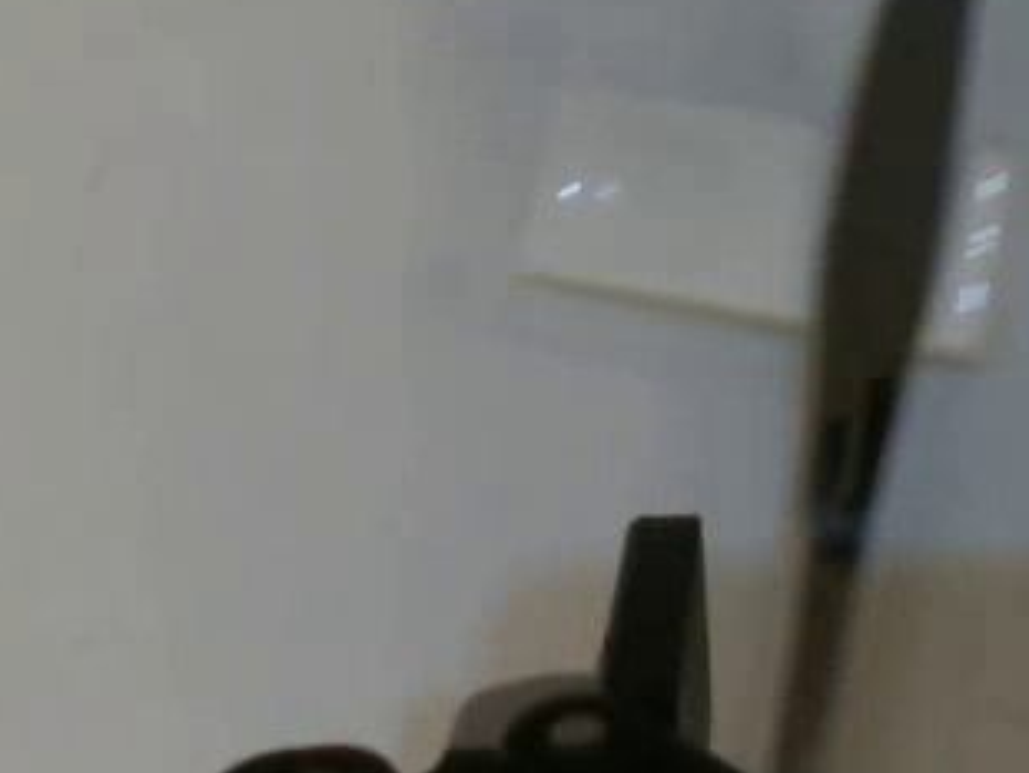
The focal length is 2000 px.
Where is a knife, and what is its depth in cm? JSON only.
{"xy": [887, 210], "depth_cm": 29.9}
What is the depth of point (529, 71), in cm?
33.1
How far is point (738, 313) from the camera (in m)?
0.306
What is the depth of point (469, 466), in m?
0.324
